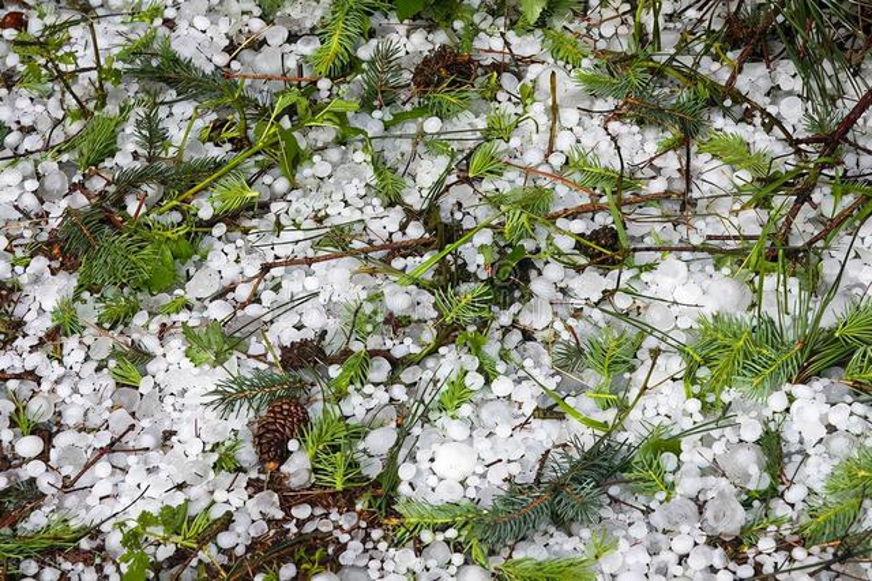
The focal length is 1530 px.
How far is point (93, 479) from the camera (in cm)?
119.4
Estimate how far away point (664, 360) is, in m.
1.220
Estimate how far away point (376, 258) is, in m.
1.284
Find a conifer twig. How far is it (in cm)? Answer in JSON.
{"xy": [269, 77], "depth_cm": 137.6}
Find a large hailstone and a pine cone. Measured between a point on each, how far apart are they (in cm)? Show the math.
Large hailstone: pixel (745, 467), depth ≈ 116.4 cm
Pine cone: pixel (278, 431), depth ≈ 118.2 cm
Gap across the image ≈ 35.7 cm
Depth gap = 118.2 - 116.4 = 1.8 cm
Total distance = √(gap across the image² + depth gap²) = √(35.7² + 1.8²) = 35.7 cm
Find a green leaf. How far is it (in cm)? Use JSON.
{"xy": [209, 344], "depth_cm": 123.4}
